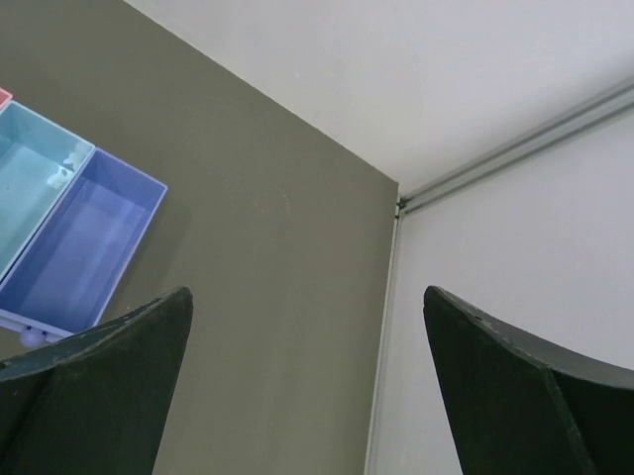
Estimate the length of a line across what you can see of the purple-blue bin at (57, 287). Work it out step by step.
True size ≈ 18.2 cm
Opposite edges: (27, 343), (126, 163)
Size in the image = √((126 − 27)² + (343 − 163)²) = 205 px
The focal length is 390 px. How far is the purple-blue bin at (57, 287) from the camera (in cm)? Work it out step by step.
Distance from the camera = focal length × true size ÷ size in the image = 390 × 18.2 ÷ 205 = 34.6 cm
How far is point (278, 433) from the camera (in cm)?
45.8
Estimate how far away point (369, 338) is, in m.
0.583
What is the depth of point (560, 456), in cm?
6.9
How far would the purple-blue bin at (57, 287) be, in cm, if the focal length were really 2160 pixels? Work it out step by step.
Distance from the camera = focal length × true size ÷ size in the image = 2160 × 18.2 ÷ 205 = 191.8 cm
